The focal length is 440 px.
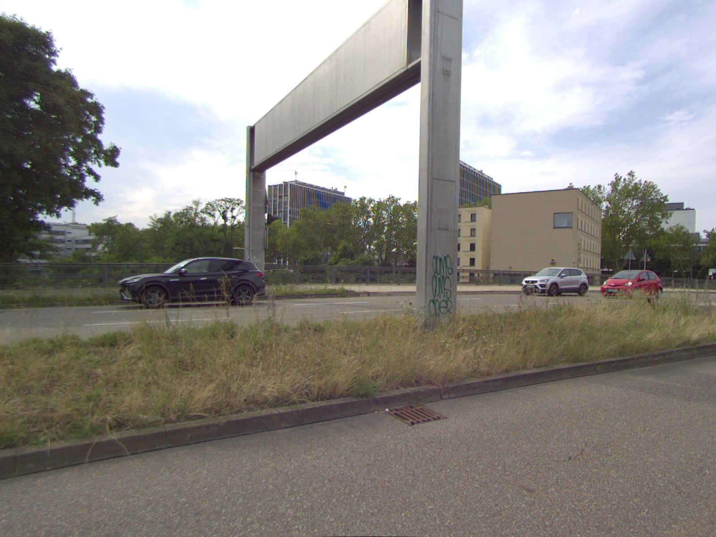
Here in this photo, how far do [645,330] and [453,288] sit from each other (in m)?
3.56

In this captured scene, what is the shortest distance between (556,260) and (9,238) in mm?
63666

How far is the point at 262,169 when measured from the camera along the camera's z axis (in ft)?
63.1

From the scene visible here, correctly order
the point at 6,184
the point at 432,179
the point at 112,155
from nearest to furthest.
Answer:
the point at 432,179
the point at 6,184
the point at 112,155

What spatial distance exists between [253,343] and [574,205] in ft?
222

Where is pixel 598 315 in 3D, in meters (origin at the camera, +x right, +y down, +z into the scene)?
(5.68, 1.07, 10.23)

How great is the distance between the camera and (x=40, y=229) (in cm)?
2313

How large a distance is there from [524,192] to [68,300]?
64.9 meters

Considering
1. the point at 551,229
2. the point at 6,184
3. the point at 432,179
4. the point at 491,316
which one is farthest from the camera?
the point at 551,229

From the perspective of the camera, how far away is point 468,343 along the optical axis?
6924 mm

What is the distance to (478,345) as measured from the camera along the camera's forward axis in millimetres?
6018

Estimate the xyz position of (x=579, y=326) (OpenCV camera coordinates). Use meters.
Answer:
(4.59, 1.14, 8.97)

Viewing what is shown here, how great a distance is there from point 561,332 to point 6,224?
874 inches

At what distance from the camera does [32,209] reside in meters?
23.0

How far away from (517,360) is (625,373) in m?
1.82

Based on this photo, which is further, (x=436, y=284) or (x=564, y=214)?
(x=564, y=214)

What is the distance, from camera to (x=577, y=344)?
6949 mm

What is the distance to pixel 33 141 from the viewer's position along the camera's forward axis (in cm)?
1863

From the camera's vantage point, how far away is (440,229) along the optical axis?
8272 mm

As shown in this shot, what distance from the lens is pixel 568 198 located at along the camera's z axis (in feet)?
210

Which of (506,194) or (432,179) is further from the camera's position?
(506,194)

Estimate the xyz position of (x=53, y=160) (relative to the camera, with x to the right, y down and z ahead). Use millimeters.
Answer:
(-14860, -5087, 22123)

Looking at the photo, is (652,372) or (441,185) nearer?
(652,372)
